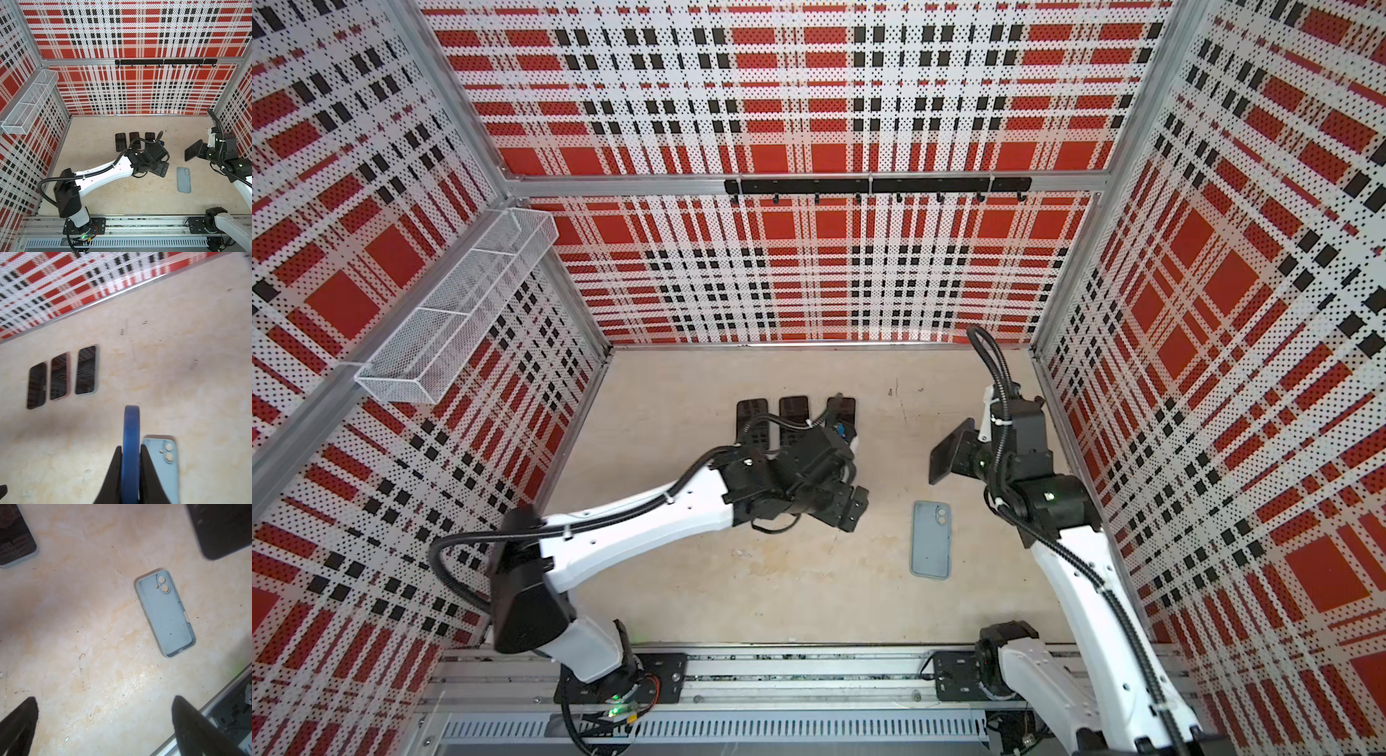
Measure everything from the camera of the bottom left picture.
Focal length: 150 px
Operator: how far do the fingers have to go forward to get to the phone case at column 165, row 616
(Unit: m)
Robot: 0.199 metres
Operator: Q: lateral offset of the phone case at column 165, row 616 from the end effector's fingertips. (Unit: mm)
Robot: right by 120 millimetres
